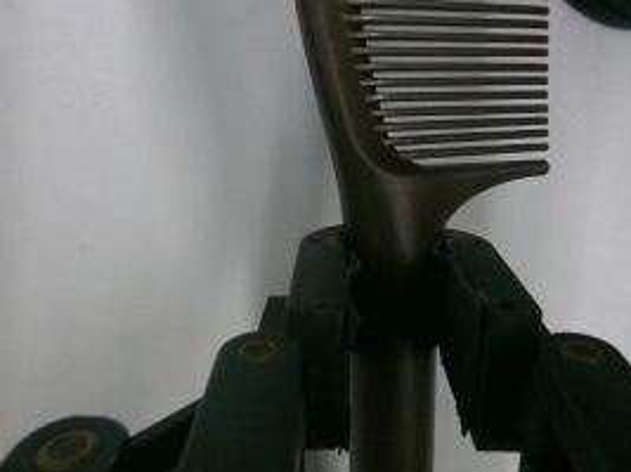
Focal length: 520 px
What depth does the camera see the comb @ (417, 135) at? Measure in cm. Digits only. 8.3
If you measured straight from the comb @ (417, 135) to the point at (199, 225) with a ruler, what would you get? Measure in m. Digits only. 0.068
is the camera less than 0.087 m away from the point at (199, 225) no
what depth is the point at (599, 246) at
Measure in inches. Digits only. 6.4
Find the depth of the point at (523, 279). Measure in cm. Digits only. 15.7
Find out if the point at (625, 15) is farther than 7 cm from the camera yes
